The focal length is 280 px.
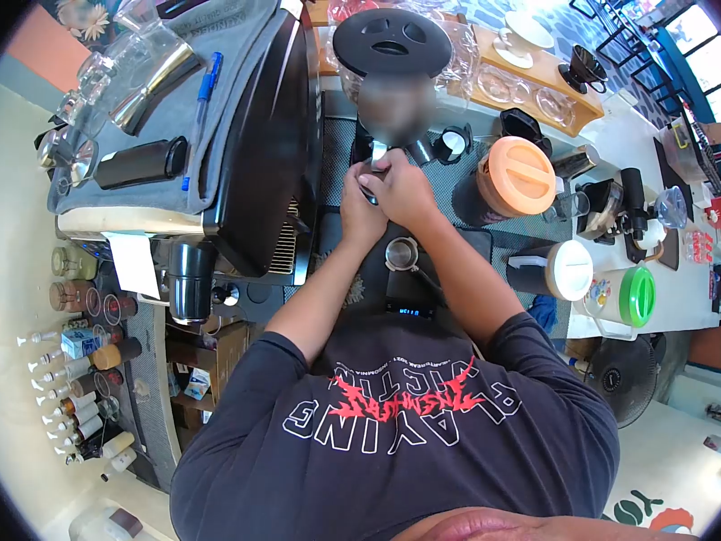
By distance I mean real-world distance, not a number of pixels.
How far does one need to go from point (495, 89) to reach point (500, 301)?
0.54m

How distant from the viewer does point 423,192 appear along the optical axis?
1.410 ft

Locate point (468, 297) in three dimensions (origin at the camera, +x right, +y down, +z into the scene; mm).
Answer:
(168, 42, 410)

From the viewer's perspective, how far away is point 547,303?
64.3 cm

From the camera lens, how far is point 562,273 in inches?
17.97

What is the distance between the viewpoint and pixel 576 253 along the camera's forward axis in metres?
0.45

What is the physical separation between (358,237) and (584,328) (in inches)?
31.58

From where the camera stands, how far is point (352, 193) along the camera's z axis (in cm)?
51.0

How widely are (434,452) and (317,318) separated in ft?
0.96

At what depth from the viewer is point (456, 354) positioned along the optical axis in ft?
1.10

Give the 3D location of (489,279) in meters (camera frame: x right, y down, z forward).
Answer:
(0.203, 0.015, 0.402)

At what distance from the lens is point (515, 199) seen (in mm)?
430

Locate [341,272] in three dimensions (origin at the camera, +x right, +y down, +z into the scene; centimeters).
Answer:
(-3.4, 0.4, 48.2)

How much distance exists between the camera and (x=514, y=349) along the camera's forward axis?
1.077ft

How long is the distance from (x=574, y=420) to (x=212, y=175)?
38.0 cm

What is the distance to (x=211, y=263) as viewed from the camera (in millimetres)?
240

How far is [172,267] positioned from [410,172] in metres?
0.37

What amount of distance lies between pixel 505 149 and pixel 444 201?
271 mm
